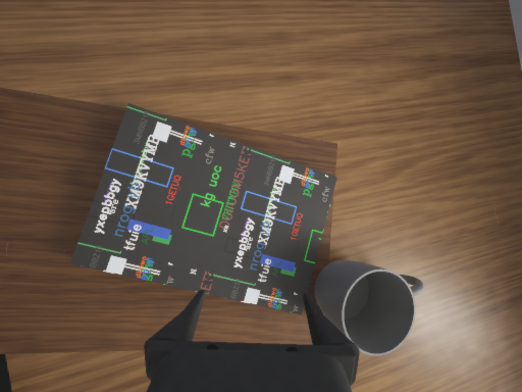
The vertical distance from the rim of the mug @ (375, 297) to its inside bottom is 68 mm.
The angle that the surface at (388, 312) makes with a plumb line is 3 deg.
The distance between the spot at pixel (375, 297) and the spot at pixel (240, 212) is 203 mm.
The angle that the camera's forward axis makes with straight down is 13 deg.
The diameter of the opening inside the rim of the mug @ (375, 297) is 81 mm.
